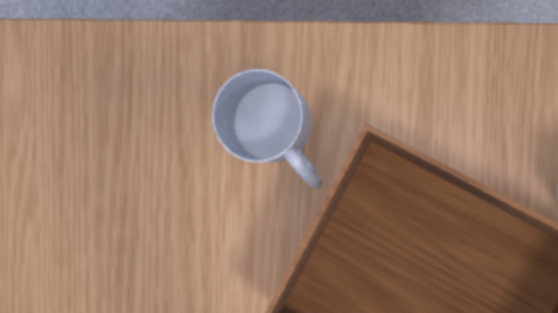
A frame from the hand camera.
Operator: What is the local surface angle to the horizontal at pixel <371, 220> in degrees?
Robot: 0°
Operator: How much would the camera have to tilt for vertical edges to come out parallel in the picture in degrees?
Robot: 79°
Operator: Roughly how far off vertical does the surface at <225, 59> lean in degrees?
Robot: 90°
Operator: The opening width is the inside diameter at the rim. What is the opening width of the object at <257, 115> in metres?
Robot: 0.068 m
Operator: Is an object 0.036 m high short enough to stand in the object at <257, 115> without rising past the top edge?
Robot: Yes
